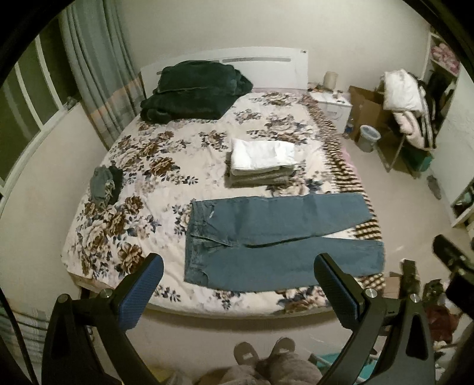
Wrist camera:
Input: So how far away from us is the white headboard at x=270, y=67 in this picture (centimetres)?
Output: 140.5
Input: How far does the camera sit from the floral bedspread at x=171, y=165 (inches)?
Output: 39.0
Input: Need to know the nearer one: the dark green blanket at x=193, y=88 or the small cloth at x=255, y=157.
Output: small cloth
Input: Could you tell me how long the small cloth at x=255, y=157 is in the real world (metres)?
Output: 0.293
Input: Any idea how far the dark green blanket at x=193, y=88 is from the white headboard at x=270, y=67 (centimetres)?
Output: 81.3
